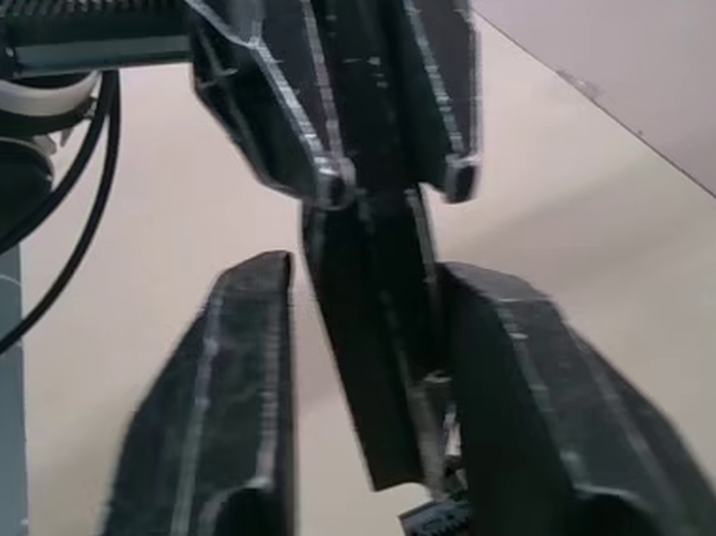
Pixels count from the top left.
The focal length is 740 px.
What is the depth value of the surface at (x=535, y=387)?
7.0 cm

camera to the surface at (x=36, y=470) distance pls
39.7 cm

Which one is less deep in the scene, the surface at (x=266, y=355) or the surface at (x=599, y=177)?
The surface at (x=266, y=355)

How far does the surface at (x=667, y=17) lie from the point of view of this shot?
49.8 cm

